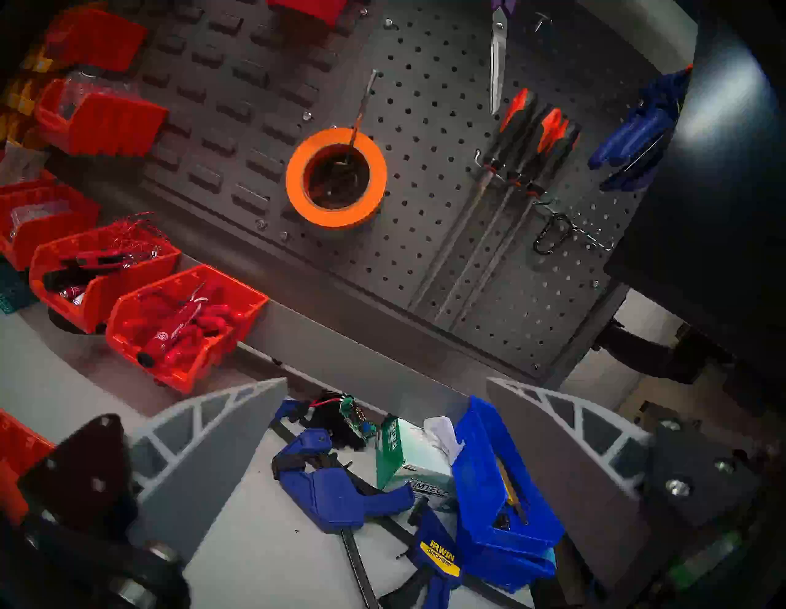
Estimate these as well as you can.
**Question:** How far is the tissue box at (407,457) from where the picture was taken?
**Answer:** Looks like 15.0 inches.

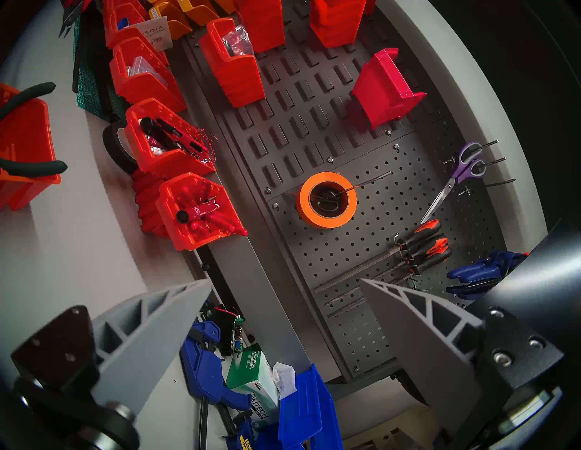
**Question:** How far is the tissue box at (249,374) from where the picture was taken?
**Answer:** Looks like 15.4 inches.

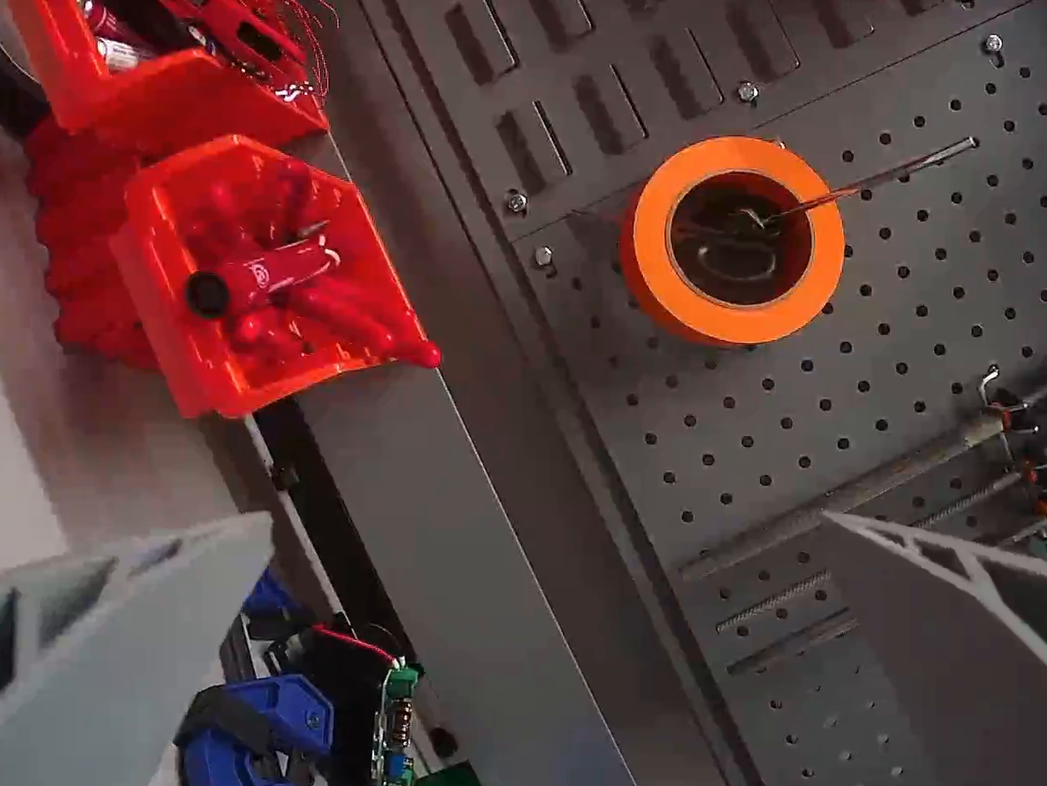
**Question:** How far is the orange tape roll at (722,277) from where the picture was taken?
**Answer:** Looks like 17.2 inches.

